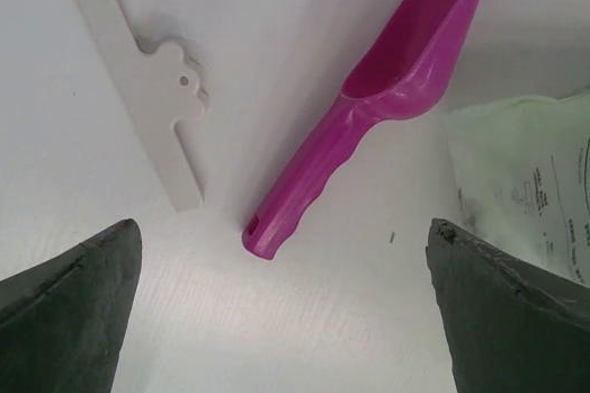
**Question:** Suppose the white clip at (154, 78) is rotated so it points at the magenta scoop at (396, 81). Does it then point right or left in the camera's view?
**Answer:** right

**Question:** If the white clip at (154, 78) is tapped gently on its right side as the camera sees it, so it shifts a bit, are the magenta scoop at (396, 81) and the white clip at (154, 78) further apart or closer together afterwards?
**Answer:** further apart

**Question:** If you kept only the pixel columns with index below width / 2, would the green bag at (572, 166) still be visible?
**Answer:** no

